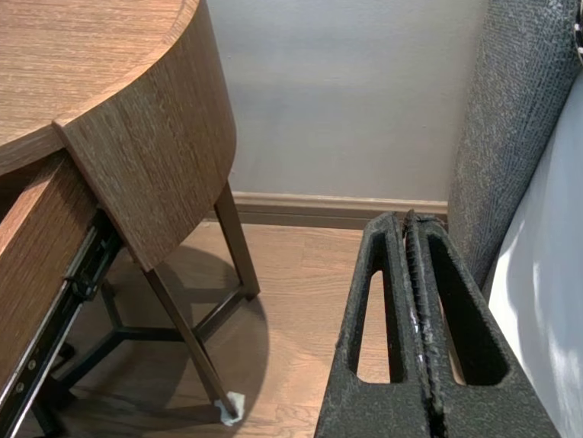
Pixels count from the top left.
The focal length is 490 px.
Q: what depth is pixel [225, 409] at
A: 71.3 centimetres from the camera.
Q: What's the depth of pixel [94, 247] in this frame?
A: It's 36.3 centimetres away.
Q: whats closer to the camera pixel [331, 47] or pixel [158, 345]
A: Pixel [331, 47] is closer to the camera.
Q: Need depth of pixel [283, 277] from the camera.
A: Looks like 89.6 centimetres.
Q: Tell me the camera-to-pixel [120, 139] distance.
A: Approximately 33.1 centimetres.
